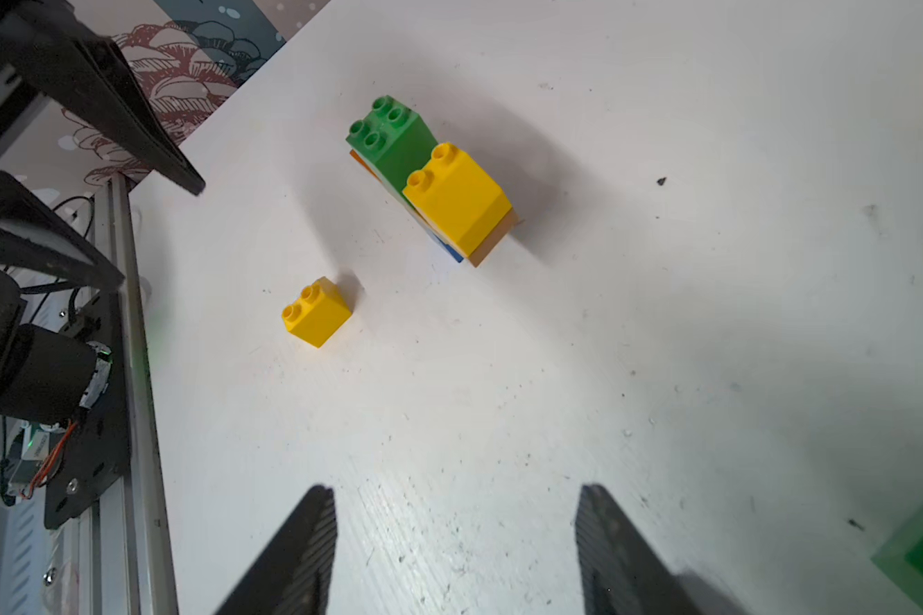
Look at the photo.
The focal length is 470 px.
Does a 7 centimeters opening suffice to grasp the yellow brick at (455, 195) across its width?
Yes.
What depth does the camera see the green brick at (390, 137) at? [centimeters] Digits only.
22.8
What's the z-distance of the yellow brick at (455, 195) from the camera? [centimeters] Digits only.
20.8
